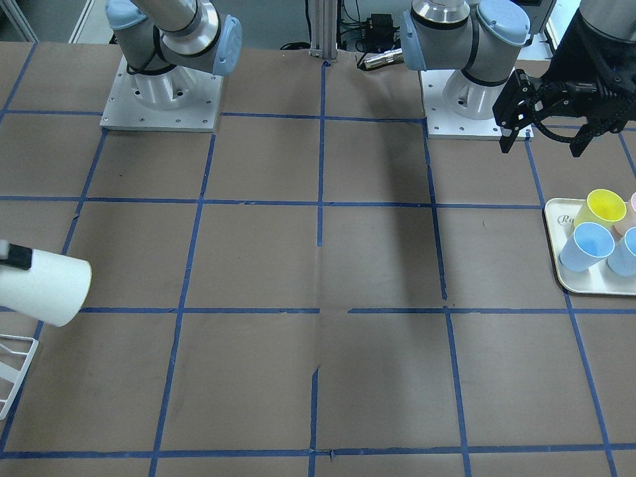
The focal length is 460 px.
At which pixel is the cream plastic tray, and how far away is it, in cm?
(561, 214), 98.1 cm
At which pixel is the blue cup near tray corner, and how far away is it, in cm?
(589, 242), 90.5 cm
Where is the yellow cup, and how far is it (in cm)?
(603, 207), 93.7 cm
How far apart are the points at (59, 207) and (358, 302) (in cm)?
63.8
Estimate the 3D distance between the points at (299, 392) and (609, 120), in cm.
60.3
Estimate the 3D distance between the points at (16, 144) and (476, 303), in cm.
103.2
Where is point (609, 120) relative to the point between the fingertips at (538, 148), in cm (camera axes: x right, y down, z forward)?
6.7, -2.4, -3.9
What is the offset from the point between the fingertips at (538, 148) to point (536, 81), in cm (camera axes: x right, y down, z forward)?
-3.7, -5.3, -8.9
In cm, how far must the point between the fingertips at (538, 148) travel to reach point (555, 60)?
13.1
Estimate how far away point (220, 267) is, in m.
0.891
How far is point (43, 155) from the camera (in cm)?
99.5
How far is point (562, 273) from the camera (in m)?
0.907
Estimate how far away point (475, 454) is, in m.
0.743
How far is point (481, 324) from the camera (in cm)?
85.3
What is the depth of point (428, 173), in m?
1.024
